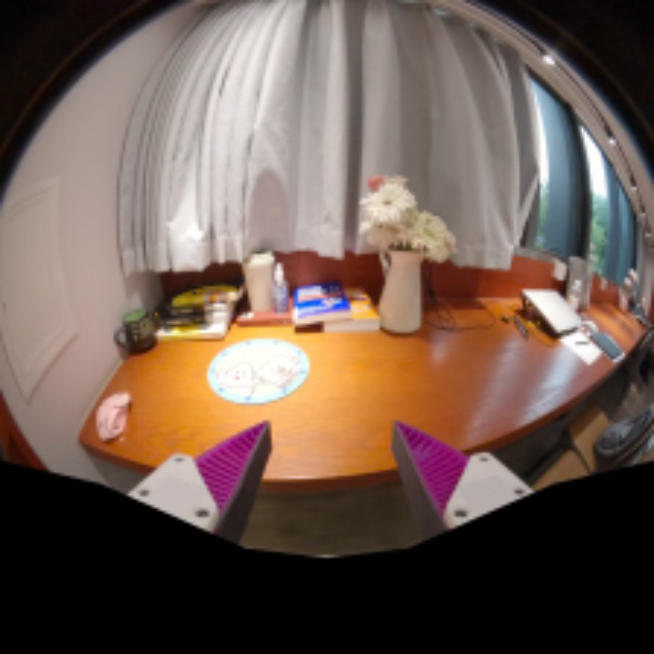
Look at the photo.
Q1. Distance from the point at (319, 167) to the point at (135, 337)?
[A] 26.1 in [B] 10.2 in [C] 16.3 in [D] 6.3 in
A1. A

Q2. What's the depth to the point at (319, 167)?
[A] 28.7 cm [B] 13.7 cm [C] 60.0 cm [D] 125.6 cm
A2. C

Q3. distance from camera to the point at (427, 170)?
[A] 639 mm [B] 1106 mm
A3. A

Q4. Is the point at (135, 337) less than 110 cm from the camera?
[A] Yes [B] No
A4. A

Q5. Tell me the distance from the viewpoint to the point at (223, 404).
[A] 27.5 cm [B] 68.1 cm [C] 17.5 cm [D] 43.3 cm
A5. D

